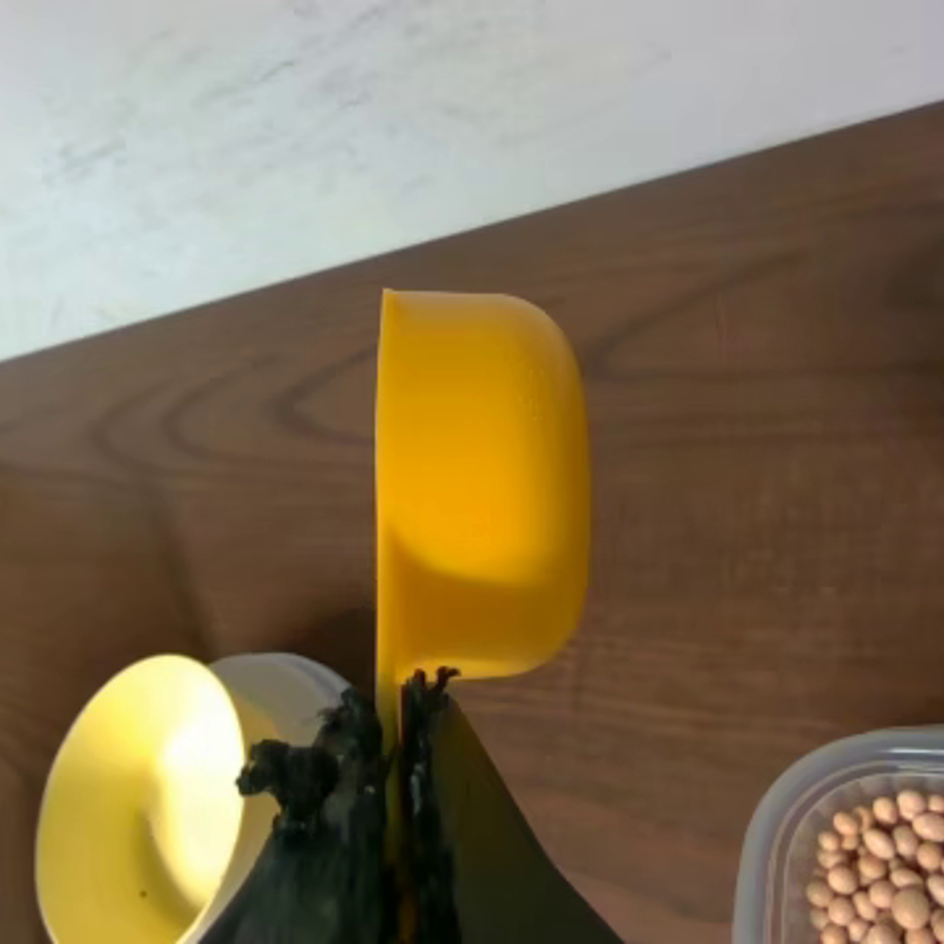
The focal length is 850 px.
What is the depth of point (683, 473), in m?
0.352
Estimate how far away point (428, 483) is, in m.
0.099
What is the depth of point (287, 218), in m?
0.527
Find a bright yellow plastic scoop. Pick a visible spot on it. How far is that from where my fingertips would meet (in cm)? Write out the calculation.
Where the fingertips would meet: at (367, 780), depth ~ 9.5 cm
Bright yellow plastic scoop: at (478, 378), depth ~ 10.4 cm
Ahead = object depth - fingertip depth = 10.4 - 9.5 = 0.9 cm
Right of the fingertips ~ 1.3 cm
Down from the fingertips ~ -4.6 cm
Total distance = sqrt(ahead**2 + right**2 + down**2) = sqrt(0.9**2 + 1.3**2 + (-4.6)**2) = 4.9 cm
